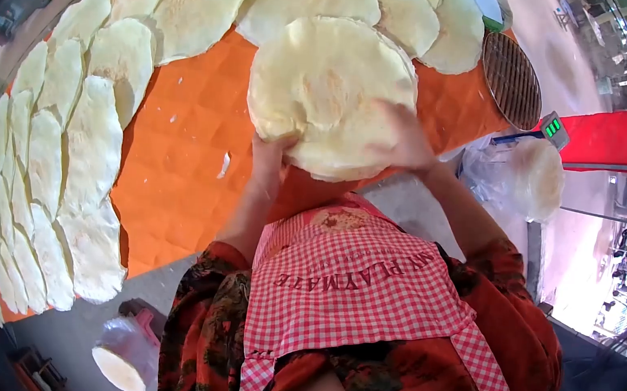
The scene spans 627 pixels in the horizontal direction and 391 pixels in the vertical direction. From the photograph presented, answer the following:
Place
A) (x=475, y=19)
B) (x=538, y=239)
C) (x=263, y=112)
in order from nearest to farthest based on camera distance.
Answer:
(x=263, y=112), (x=475, y=19), (x=538, y=239)

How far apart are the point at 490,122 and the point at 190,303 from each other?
0.898 meters

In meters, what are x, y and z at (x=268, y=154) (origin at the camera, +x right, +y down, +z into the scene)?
(-0.078, -0.071, 0.426)

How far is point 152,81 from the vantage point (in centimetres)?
46.1

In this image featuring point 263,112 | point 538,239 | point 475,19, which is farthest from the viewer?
point 538,239

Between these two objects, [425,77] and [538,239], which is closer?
[425,77]

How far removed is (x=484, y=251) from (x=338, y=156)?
1.045 feet

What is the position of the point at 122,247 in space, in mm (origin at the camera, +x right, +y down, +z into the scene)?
(-481, 129, 478)

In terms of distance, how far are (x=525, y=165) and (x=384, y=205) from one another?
82.8 centimetres

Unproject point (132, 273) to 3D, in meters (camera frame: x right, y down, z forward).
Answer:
(-0.480, 0.203, 0.504)

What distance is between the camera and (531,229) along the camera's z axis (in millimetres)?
1660

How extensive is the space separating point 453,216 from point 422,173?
0.095 meters

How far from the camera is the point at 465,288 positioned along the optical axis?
0.216 metres

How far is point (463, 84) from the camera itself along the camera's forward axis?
0.601m

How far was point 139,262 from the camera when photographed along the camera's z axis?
1.645 feet

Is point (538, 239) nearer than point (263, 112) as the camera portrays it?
No

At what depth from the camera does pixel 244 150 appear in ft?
1.699

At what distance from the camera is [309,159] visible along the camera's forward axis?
1.555 ft

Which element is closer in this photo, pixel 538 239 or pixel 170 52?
pixel 170 52

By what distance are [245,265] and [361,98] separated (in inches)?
16.46

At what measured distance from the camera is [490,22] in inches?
21.53

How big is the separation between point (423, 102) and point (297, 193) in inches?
16.12

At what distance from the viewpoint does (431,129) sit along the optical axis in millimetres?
597
